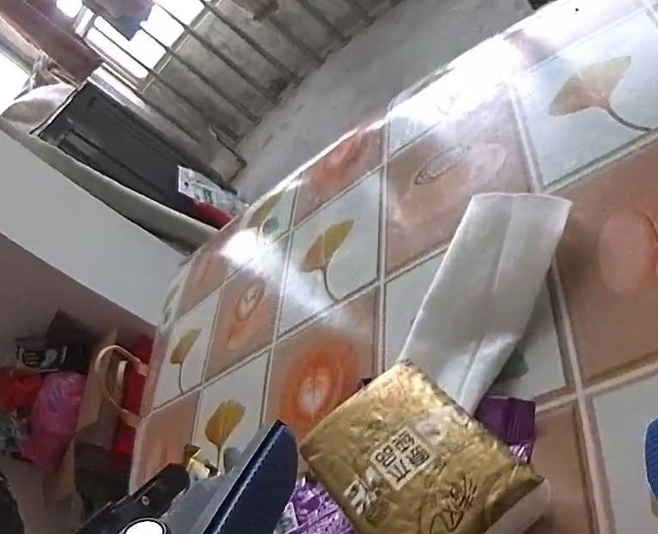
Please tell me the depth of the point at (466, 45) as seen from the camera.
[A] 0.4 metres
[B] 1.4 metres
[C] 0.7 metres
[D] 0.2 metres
[B]
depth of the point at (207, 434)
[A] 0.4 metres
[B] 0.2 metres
[A]
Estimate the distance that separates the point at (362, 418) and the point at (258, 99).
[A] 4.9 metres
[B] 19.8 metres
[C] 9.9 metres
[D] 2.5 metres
[D]
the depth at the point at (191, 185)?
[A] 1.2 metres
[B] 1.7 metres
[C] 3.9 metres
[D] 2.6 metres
[B]
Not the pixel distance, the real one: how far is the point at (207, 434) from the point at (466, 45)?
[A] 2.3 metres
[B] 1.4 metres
[B]
